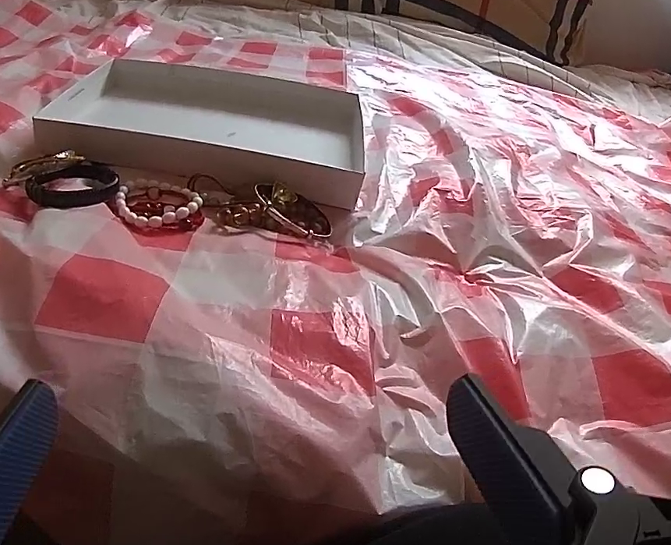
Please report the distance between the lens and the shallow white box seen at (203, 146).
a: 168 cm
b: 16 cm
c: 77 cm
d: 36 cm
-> d
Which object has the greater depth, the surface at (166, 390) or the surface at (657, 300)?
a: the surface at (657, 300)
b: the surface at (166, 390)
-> a
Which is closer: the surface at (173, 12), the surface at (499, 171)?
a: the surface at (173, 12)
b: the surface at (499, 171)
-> b
